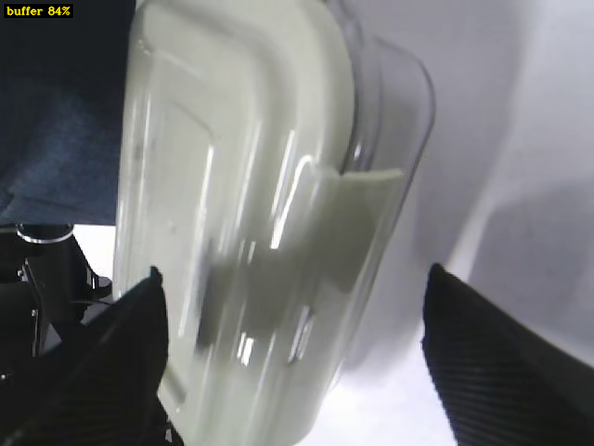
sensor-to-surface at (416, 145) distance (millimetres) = 131
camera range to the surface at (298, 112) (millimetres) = 91
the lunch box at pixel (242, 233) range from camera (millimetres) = 108
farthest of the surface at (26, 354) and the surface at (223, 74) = surface at (26, 354)
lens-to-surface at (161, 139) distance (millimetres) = 139
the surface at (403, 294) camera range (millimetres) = 148
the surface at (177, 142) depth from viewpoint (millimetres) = 130
